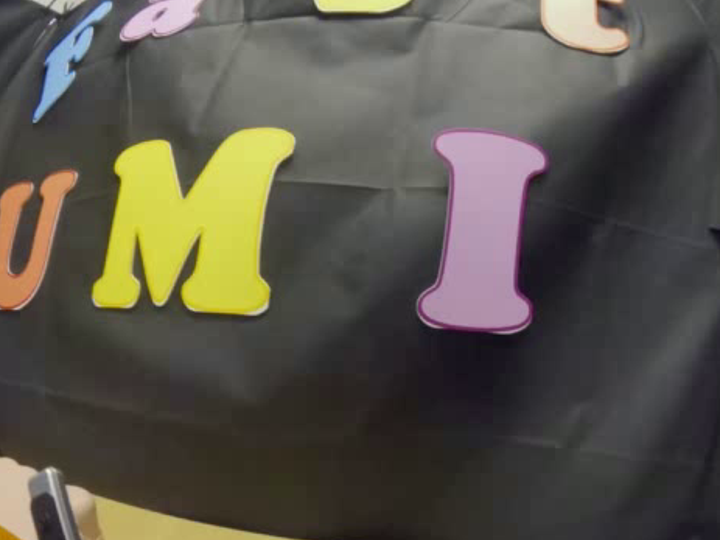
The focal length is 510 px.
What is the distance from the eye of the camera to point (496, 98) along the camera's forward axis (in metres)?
0.80

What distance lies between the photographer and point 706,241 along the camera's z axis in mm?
769

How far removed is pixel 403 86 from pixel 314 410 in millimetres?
606

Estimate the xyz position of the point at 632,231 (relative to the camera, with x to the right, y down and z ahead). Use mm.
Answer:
(435, -101, 768)

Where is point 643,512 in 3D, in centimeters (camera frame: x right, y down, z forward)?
(48.5, 43.9, 67.8)

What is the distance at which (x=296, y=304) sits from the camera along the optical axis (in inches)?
29.80

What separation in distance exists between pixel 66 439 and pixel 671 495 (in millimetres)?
1089

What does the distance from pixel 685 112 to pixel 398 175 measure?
595 mm

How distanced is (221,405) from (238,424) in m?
0.04

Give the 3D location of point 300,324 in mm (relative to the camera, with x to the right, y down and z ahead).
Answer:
(-86, 87, 749)

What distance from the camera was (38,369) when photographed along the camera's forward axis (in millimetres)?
781

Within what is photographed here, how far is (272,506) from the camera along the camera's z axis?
722 millimetres

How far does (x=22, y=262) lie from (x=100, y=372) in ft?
1.03

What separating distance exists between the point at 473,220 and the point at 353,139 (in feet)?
0.78

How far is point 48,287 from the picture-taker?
2.656 feet

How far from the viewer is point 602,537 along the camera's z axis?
0.67 meters

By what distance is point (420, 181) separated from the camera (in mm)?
772

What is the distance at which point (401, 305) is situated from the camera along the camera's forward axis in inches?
29.35
